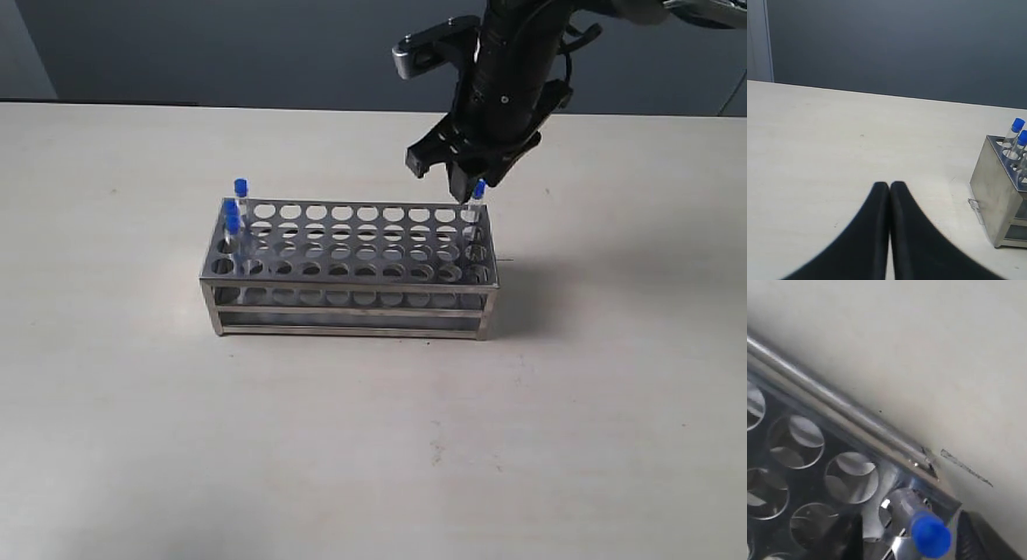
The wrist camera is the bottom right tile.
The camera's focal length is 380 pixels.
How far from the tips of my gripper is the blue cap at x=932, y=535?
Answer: 7 mm
